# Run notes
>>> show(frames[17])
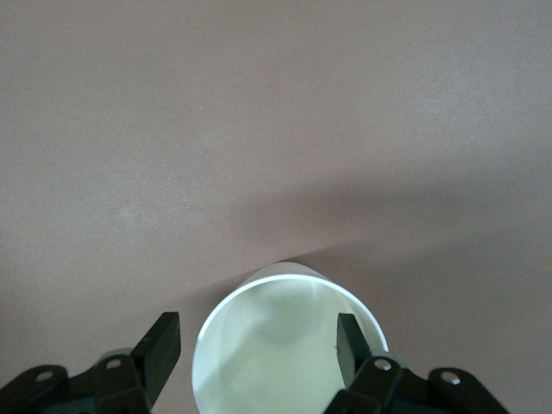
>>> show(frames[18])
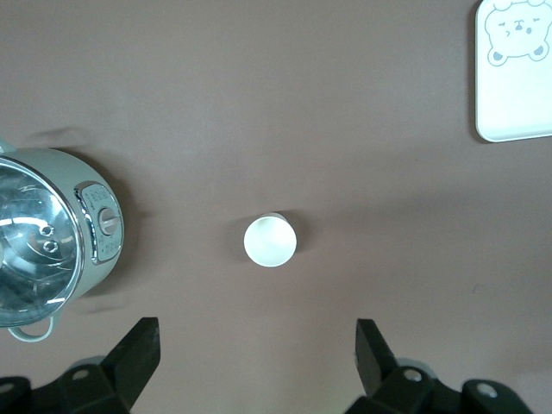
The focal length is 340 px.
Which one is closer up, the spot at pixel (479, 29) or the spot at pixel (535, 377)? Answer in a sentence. Pretty sure it's the spot at pixel (479, 29).
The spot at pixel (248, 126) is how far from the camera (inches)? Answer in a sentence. The depth is 21.3 in.
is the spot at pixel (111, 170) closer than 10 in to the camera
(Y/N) N
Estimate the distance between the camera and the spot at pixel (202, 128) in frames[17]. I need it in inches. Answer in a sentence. Its depth is about 8.2 in.
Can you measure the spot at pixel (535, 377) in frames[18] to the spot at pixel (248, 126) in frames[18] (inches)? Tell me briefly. 27.6 in
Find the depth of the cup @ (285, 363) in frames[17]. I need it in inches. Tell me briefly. Estimated at 7.5 in.
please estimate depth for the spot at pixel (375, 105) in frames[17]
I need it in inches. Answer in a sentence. I'd say 8.2 in.
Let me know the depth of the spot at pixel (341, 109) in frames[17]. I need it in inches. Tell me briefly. Approximately 8.2 in.
